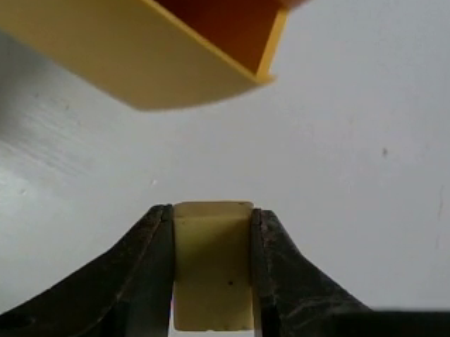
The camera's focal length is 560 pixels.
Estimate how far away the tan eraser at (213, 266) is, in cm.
14.6
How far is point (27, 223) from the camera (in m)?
0.307
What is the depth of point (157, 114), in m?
0.363
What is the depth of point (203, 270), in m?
0.139
